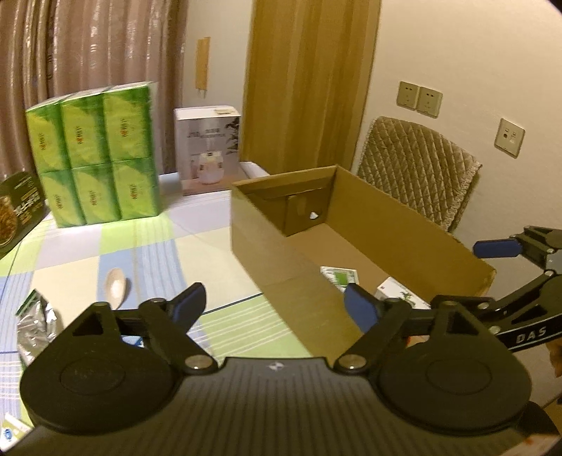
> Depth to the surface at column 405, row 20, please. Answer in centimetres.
Approx. 62.6cm.
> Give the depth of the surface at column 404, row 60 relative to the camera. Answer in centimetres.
Approx. 70.2cm.
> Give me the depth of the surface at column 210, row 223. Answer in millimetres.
Approx. 500mm.
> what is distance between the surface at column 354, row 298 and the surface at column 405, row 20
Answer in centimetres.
Approx. 99.0cm.
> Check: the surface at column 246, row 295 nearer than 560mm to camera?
Yep.
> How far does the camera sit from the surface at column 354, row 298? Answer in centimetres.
Approx. 12.3cm.
